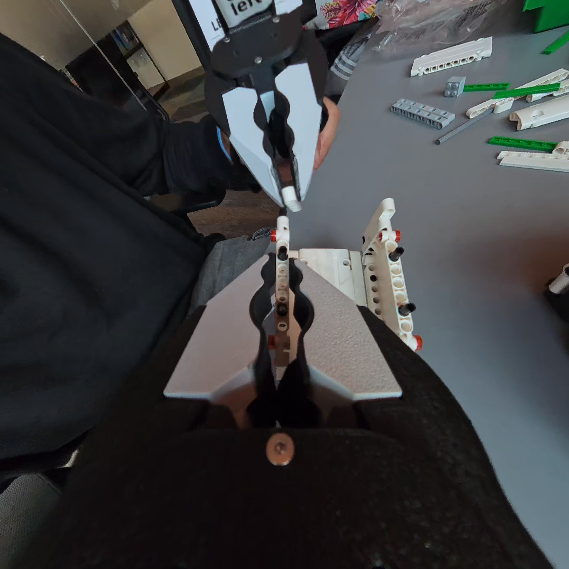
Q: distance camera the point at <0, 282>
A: Roughly 240 millimetres
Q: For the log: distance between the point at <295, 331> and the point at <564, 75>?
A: Roughly 370 millimetres
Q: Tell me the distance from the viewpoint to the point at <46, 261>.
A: Roughly 270 millimetres
